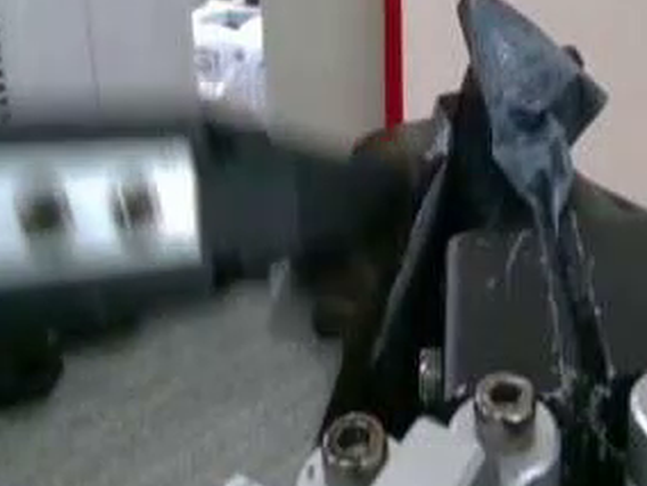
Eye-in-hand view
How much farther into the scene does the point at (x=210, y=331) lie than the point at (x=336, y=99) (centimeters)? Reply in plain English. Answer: Looks like 17.7 centimeters.
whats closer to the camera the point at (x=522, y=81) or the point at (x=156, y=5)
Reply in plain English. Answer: The point at (x=522, y=81) sits closer.
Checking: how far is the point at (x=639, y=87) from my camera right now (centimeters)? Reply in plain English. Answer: That's 48.8 centimeters.
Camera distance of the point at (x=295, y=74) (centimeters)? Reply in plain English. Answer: Looks like 106.6 centimeters.
